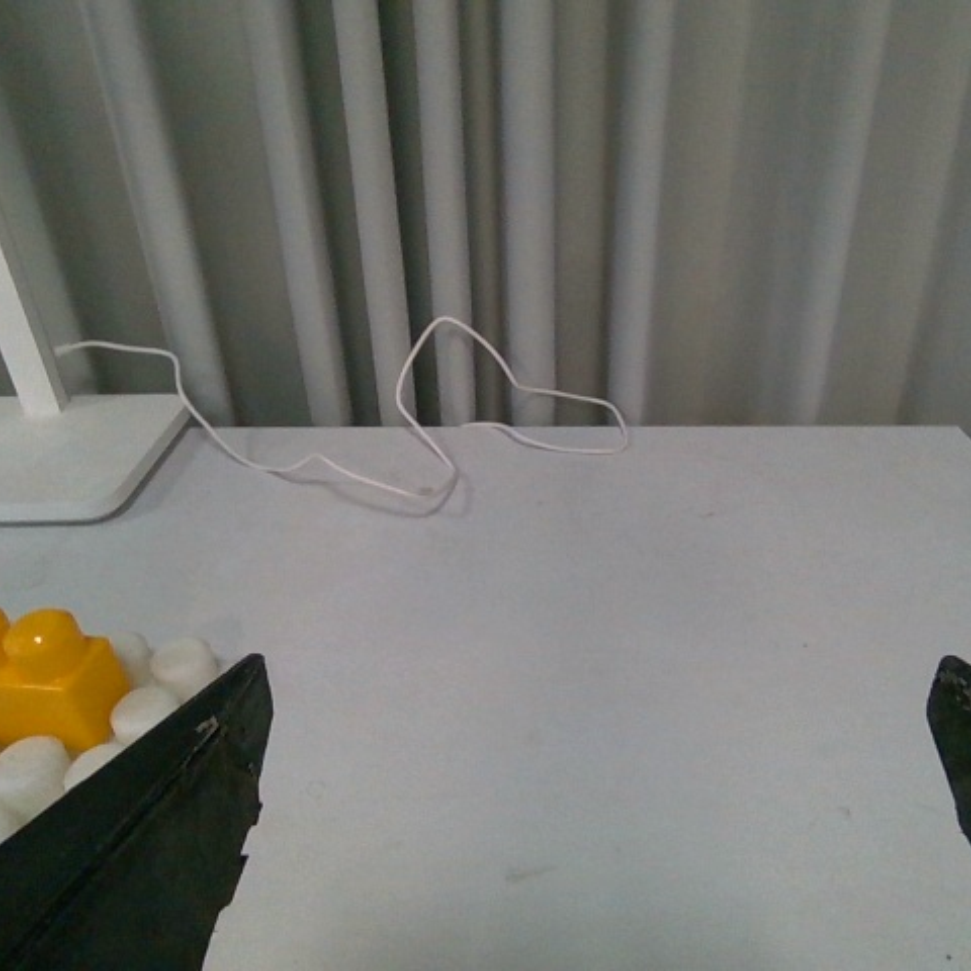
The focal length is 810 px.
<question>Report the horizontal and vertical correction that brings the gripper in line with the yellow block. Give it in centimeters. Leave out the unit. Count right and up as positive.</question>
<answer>(-19.1, -13.7)</answer>
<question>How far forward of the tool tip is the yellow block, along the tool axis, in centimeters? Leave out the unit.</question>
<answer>14.5</answer>
